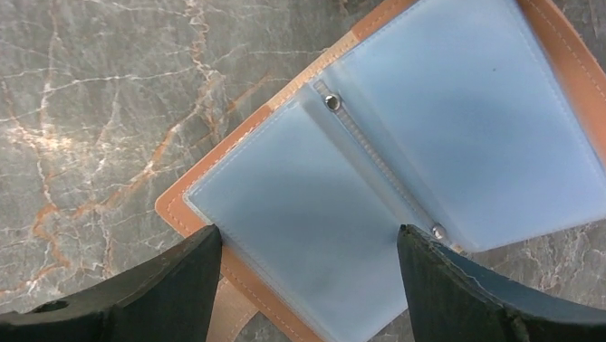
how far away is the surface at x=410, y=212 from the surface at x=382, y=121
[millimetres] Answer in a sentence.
The surface at x=382, y=121 and the surface at x=410, y=212 are 38 mm apart.
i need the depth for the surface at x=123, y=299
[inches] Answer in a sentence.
The surface at x=123, y=299 sits 3.1 in from the camera.
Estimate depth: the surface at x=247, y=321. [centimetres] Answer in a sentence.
In camera coordinates, the surface at x=247, y=321 has a depth of 16.5 cm.
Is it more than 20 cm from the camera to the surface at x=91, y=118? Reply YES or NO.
NO
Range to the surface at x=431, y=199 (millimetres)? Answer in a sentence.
Measured from the camera, the surface at x=431, y=199 is 146 mm away.
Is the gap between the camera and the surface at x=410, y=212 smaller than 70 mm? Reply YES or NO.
NO
